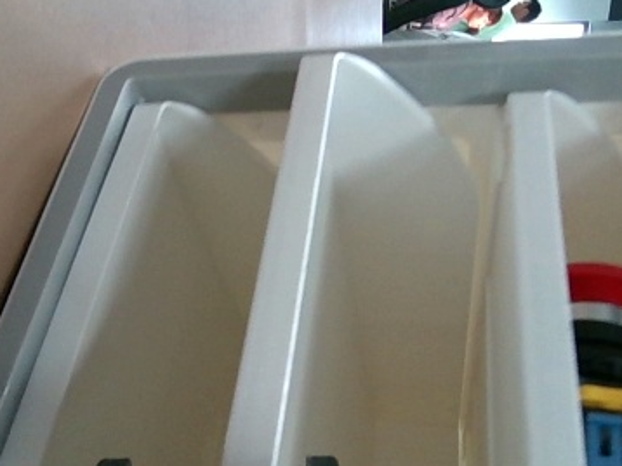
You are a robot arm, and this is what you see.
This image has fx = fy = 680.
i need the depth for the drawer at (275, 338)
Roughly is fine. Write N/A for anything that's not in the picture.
17 cm.

